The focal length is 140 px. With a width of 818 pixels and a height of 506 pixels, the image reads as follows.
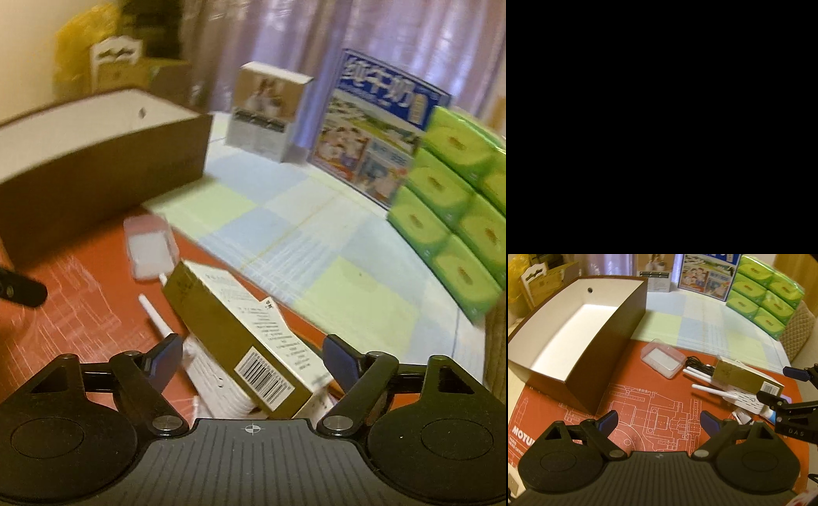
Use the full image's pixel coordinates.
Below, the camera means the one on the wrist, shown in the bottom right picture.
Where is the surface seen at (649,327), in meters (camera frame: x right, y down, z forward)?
(-0.027, -0.135, 0.380)

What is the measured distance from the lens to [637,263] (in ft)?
1.295

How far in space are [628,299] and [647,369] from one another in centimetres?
15.0

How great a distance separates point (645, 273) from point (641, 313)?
8.09 inches

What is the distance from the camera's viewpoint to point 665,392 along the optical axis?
280mm

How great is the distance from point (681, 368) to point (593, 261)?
1680 mm

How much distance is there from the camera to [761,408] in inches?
8.41

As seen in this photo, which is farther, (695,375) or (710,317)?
(710,317)

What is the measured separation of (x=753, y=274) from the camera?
13.02 inches

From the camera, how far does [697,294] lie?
534 mm

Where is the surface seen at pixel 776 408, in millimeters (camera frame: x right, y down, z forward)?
(147, 39, 134)

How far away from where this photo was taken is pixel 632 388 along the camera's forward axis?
278mm

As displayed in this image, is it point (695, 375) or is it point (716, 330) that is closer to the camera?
point (695, 375)

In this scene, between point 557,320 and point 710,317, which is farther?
point 710,317

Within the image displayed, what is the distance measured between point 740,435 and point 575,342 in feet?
1.287

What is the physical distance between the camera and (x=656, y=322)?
1.301ft

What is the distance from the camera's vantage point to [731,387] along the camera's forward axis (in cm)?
23.6

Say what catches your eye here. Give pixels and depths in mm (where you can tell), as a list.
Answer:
- router (740, 398): 229 mm
- small bottle (741, 416): 244 mm
- clear plastic case (664, 357)
- blue tube (769, 414): 237 mm
- gold box (744, 375): 211 mm
- open brown storage box (589, 362): 184 mm
